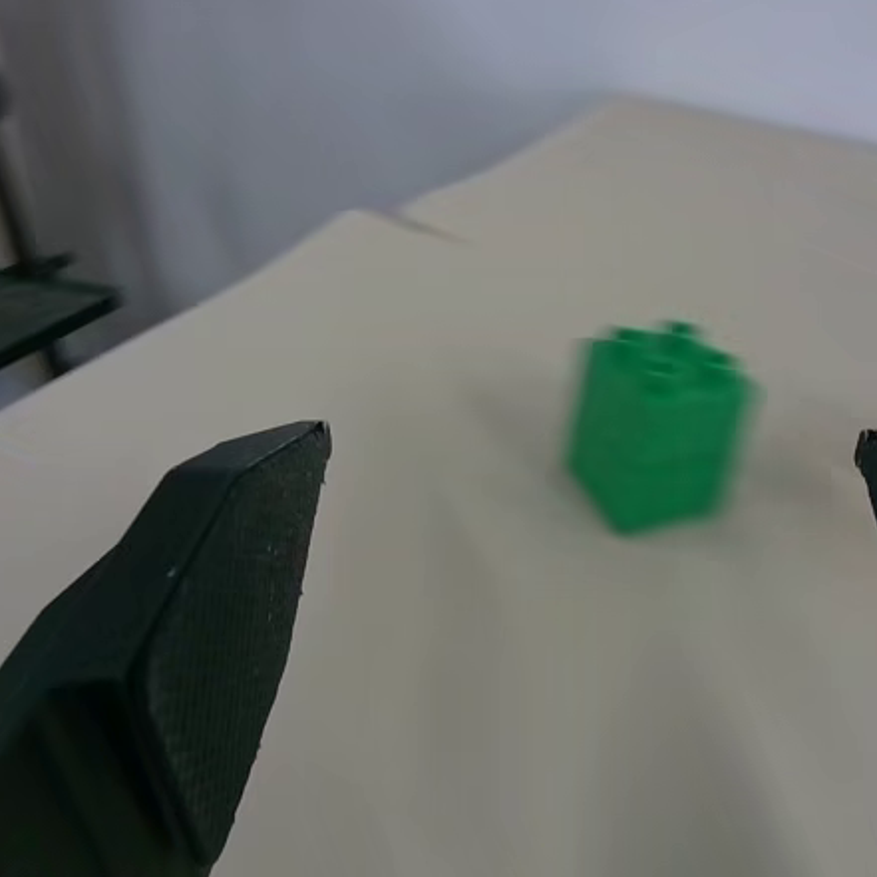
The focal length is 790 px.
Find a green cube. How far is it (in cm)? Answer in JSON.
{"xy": [659, 426], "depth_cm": 19.1}
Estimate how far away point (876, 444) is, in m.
0.098
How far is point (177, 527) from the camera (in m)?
0.067
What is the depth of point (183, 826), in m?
0.064
